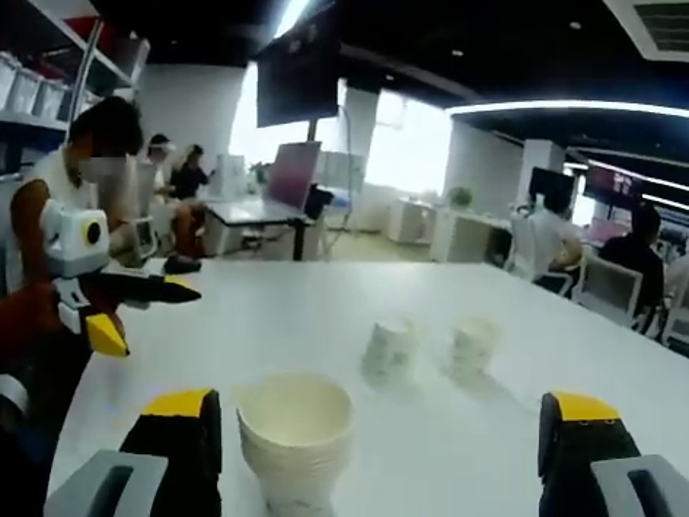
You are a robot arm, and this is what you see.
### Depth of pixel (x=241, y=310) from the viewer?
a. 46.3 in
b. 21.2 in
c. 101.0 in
b

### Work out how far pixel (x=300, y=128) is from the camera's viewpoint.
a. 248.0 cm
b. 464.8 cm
b

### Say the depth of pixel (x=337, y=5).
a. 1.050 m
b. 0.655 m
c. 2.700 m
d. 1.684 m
b

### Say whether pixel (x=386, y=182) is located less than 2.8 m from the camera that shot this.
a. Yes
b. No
b

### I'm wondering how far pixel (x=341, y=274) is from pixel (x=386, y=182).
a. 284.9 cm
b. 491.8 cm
b

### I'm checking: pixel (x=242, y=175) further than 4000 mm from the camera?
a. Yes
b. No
b

